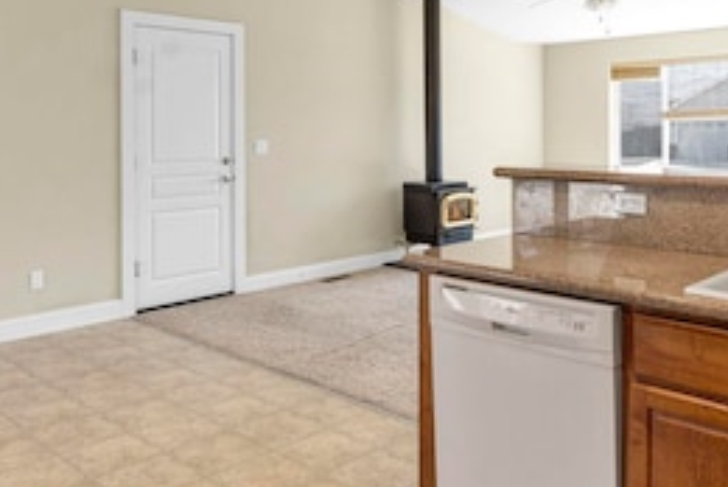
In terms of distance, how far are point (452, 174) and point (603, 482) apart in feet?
18.6

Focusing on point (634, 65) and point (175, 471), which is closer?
point (175, 471)

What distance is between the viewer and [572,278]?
6.34ft

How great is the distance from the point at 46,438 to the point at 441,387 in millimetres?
1912

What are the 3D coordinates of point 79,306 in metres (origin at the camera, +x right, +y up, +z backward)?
(-1.77, -0.36, -5.03)

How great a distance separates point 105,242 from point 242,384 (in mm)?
1714

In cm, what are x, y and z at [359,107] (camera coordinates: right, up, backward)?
(-2, 119, -650)

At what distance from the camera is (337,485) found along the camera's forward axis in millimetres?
2891

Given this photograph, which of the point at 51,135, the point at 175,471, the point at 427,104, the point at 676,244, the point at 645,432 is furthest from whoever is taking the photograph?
the point at 427,104

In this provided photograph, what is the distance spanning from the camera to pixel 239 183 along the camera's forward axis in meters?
5.71

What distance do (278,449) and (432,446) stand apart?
3.31 feet

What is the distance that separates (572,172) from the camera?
2499mm

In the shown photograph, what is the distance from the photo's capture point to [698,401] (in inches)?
68.9

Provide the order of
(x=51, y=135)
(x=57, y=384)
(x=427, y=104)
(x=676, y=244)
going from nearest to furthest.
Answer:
(x=676, y=244) → (x=57, y=384) → (x=51, y=135) → (x=427, y=104)

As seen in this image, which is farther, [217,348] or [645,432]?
[217,348]

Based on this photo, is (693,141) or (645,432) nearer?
(645,432)

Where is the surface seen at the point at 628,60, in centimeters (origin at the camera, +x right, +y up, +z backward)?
(280, 195, -780)

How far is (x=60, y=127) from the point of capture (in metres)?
4.80

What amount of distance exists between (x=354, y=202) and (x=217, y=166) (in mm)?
1418

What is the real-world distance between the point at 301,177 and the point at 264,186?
36cm

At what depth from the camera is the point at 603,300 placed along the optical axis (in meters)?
1.87

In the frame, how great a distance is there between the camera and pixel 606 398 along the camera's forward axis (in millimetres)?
1891

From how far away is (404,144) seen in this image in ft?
22.7
